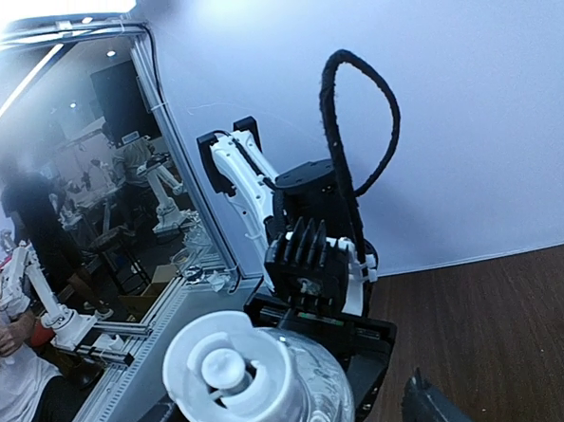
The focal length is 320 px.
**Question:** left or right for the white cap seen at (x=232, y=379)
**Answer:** left

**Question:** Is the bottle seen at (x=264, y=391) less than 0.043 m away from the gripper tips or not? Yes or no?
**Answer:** Yes

